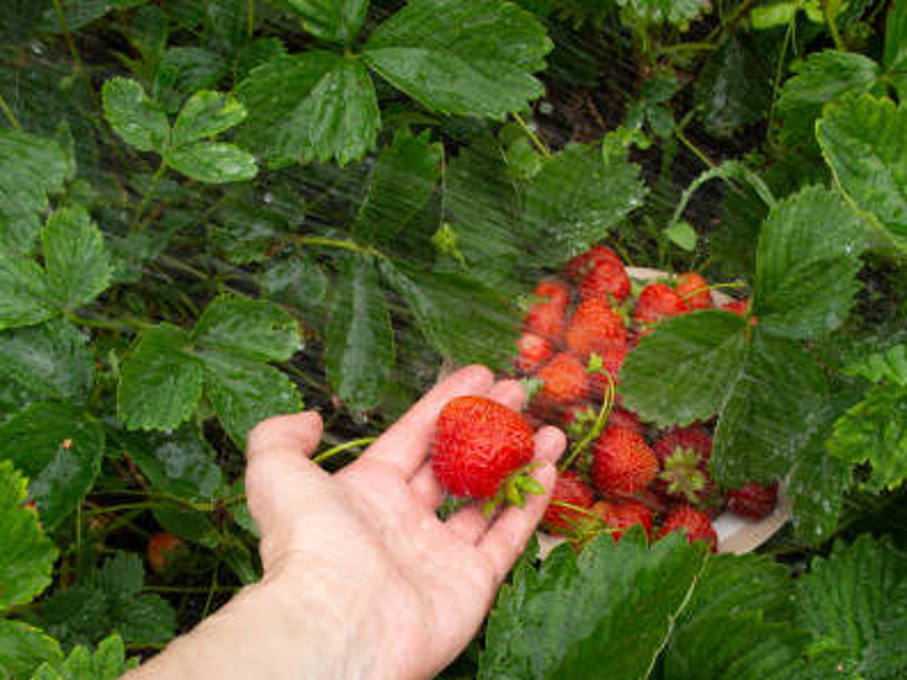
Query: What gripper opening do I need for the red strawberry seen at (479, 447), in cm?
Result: 4.0 centimetres
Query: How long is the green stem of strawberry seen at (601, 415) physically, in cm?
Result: 4.7 centimetres
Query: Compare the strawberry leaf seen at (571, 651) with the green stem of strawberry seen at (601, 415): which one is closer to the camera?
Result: The strawberry leaf
